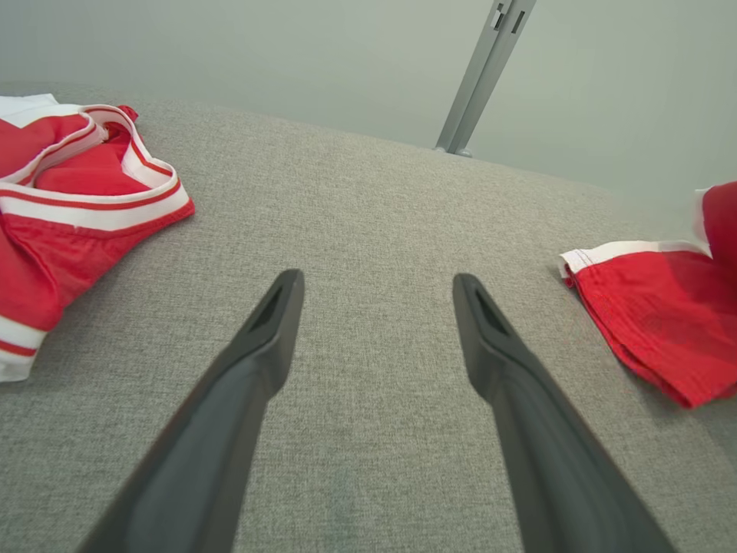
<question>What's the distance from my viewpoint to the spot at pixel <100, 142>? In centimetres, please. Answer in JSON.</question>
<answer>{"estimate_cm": 23.7}</answer>
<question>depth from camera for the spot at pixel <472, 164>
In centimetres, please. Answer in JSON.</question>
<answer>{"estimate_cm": 39.6}</answer>
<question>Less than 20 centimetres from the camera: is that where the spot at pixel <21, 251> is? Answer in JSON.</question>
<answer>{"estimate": true}</answer>
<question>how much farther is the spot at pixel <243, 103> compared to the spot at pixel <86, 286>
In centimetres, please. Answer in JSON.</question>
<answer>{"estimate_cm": 43.4}</answer>
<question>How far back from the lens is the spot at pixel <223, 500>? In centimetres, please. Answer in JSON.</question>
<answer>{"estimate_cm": 6.2}</answer>
